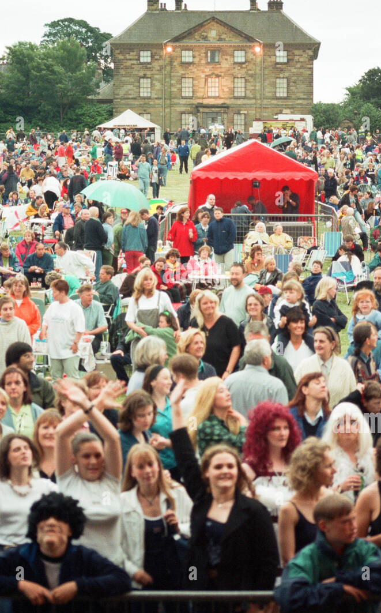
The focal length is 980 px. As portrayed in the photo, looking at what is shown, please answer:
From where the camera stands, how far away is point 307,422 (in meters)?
6.12

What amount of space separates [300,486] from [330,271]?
34.8 ft

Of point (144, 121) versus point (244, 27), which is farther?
point (244, 27)

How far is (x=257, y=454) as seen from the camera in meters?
5.23

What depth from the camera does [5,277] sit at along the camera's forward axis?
14452 mm

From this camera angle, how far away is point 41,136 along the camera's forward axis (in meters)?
52.9

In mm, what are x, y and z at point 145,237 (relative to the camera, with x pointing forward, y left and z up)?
(14887, 681, 1048)

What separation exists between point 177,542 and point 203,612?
2.23 ft

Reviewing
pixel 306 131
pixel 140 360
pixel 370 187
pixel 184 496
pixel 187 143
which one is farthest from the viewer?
pixel 306 131

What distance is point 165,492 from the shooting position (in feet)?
15.8

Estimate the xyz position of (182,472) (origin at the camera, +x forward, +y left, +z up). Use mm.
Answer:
(4997, 41, -843)

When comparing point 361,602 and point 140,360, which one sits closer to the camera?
point 361,602

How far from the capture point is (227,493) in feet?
15.1

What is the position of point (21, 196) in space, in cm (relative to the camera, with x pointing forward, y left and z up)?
(2573, 444, 287)

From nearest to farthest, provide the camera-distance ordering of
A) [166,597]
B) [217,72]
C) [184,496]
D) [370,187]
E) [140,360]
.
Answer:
[166,597] → [184,496] → [140,360] → [370,187] → [217,72]

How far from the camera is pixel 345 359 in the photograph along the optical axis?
7889mm

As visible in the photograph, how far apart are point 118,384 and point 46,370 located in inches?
246

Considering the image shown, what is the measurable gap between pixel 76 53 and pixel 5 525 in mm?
71734

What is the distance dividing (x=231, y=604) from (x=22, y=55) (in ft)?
219

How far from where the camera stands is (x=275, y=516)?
5145mm

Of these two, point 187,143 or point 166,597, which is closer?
point 166,597

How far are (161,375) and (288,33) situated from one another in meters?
73.1

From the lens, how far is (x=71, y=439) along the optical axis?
4814mm
